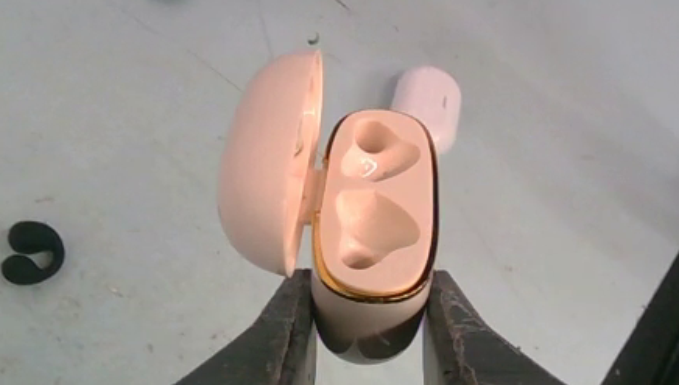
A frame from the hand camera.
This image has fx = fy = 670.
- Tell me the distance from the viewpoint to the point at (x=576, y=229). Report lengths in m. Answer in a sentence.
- That's 0.382m.
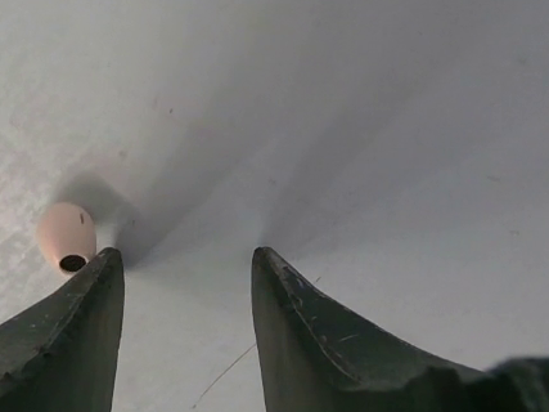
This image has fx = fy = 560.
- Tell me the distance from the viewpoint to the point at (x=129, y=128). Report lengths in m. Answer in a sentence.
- That's 0.129m.
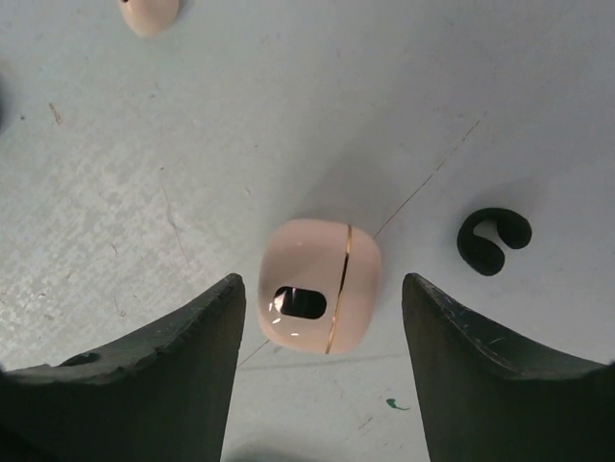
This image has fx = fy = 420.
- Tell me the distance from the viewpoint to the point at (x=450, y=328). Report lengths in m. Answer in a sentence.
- That's 0.091m.
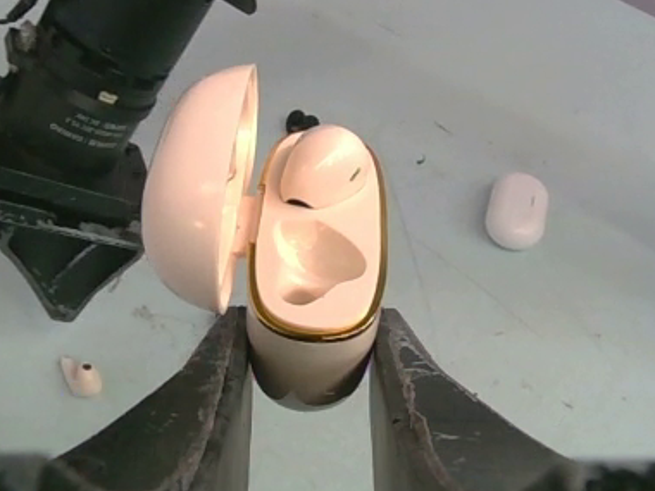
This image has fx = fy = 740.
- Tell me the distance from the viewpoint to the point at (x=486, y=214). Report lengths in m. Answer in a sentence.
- That's 0.509m.
